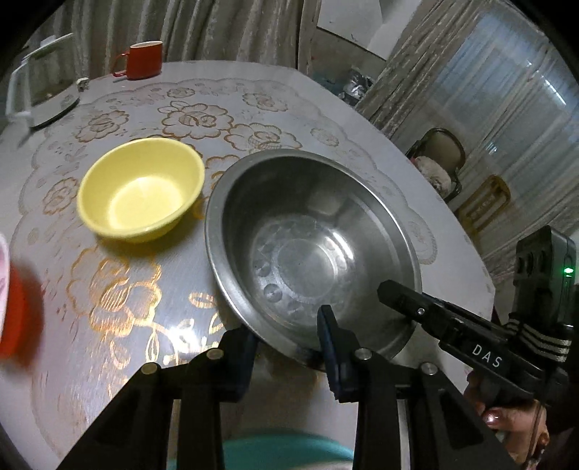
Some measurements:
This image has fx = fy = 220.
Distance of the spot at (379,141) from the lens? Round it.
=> 0.46 m
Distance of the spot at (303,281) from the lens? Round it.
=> 0.18 m
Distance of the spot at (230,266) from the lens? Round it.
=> 0.11 m
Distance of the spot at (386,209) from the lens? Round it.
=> 0.20 m
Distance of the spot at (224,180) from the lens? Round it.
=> 0.13 m
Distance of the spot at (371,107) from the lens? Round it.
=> 1.88 m
